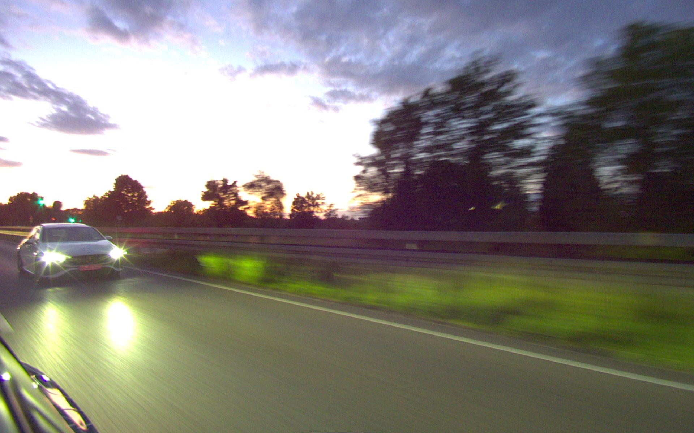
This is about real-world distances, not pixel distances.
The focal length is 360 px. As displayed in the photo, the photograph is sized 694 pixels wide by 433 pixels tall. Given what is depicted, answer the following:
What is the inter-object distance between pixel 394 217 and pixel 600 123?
38.4 ft

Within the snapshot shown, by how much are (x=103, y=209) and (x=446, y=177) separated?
71.5 meters

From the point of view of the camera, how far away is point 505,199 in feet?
66.3

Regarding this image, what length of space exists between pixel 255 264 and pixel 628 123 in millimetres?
16070

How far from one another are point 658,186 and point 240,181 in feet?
97.6

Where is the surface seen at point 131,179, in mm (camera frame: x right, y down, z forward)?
(-44179, -7288, 75870)

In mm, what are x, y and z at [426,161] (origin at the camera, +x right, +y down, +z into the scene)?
(5058, -3124, 21520)

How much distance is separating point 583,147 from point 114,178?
81777 millimetres

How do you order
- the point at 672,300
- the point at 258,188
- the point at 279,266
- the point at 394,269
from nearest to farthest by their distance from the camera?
1. the point at 672,300
2. the point at 394,269
3. the point at 279,266
4. the point at 258,188

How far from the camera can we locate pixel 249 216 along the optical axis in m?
39.3

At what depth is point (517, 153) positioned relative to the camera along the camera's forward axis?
710 inches

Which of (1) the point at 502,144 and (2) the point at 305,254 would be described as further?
(1) the point at 502,144

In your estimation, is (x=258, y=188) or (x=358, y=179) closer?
(x=358, y=179)

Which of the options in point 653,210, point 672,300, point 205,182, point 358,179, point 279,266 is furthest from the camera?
point 205,182

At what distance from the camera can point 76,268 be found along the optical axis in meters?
10.2

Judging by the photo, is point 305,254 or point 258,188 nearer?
point 305,254

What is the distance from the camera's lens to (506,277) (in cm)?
595

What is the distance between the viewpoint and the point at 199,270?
9.95 m

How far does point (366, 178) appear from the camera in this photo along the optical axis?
26.0m

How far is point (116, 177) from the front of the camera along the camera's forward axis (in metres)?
74.3

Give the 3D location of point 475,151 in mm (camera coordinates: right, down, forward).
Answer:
(7077, -3300, 19060)

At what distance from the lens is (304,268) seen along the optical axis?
962cm

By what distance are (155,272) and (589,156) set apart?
57.0 ft
